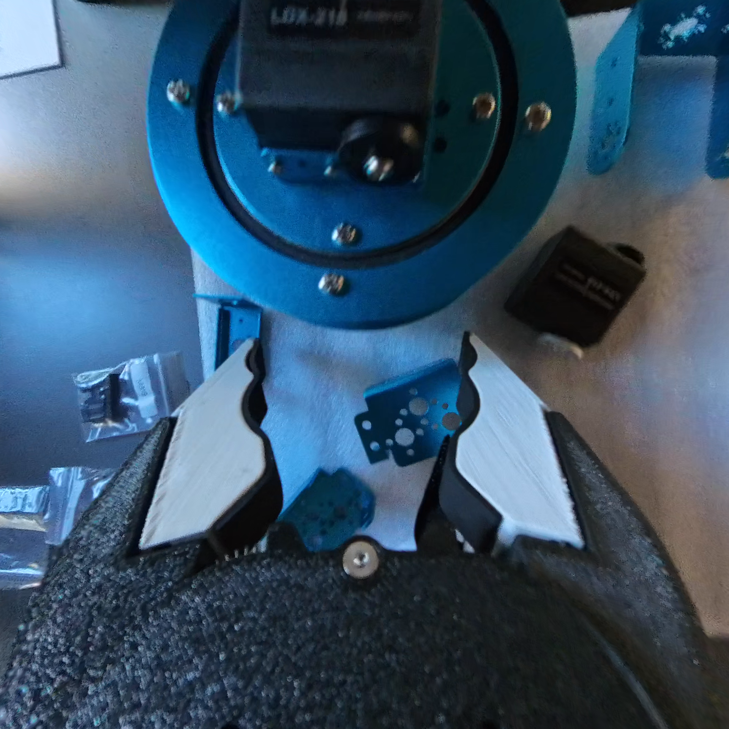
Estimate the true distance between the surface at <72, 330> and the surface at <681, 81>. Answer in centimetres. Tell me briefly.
approx 34.2cm
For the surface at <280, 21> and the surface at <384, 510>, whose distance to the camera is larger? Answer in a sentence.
It would be the surface at <384, 510>.
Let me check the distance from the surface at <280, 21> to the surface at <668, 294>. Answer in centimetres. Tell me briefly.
~19.2cm
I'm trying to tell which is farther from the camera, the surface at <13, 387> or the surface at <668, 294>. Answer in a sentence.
The surface at <13, 387> is further away.
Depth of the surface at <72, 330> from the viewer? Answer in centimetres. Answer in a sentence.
I'd estimate 17.3cm.
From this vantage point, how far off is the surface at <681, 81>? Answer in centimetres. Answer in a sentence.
I'd estimate 14.9cm.
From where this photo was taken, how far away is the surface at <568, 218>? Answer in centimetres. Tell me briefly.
15.4cm or so.
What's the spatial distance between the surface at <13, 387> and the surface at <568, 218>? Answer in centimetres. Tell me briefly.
Close to 31.7cm.
